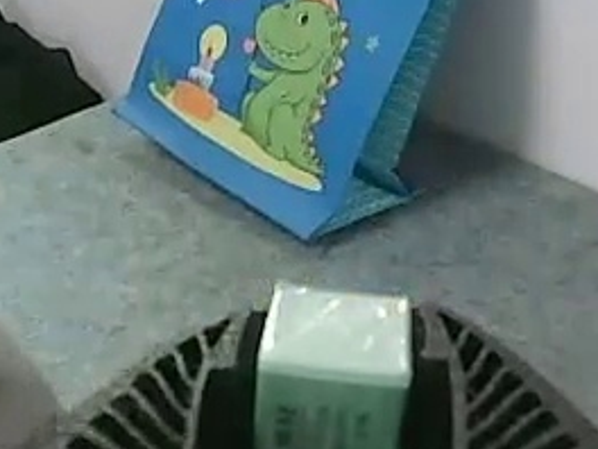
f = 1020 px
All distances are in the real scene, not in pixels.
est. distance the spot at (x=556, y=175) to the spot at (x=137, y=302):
24 centimeters
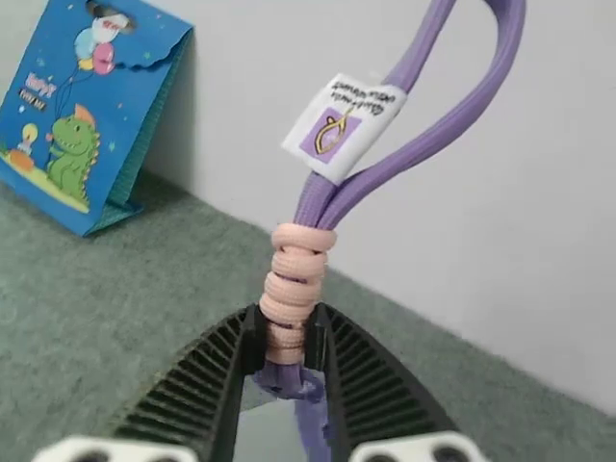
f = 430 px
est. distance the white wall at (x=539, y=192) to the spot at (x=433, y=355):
20 centimeters
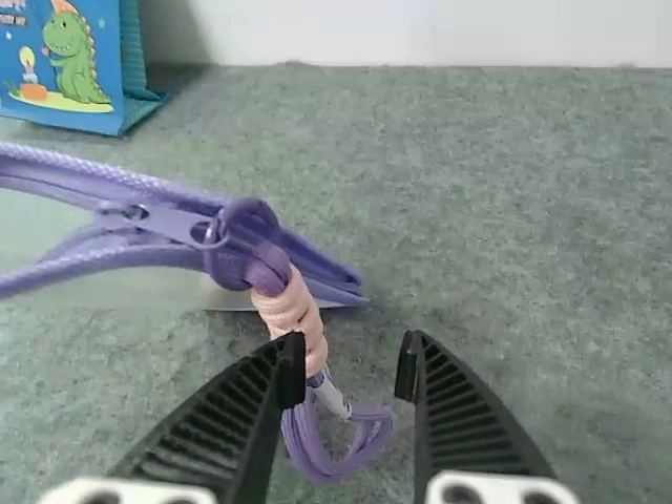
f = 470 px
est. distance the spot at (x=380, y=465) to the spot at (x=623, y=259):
19 centimeters
